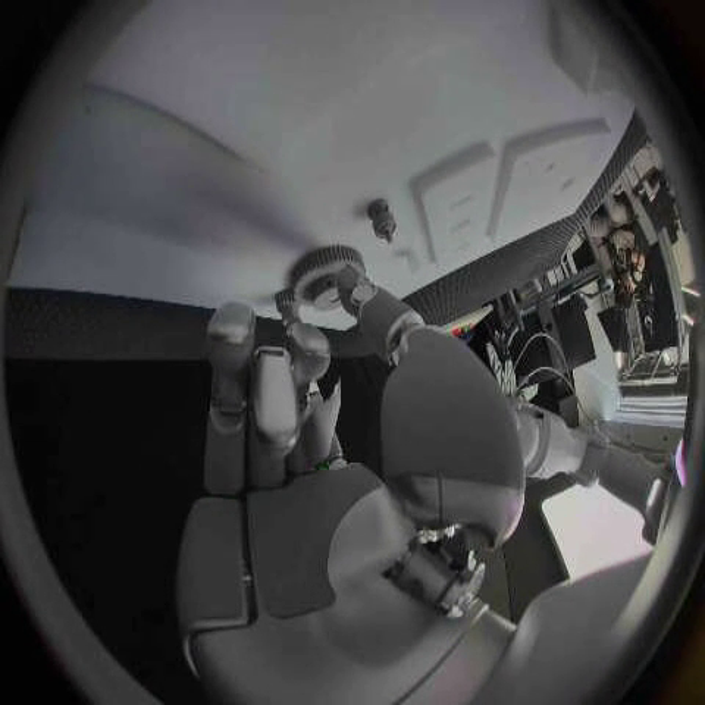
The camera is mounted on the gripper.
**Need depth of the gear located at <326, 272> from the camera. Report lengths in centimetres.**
13.3

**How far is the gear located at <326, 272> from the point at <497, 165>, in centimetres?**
12.8

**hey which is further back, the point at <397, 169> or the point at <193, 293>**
point at <193, 293>

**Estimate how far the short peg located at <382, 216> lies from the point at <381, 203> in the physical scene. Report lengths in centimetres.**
0.9

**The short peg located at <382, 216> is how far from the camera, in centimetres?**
10.0

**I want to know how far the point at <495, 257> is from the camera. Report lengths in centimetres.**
22.6

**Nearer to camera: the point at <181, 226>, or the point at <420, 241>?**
point at <181, 226>

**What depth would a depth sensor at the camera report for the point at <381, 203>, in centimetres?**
10.2

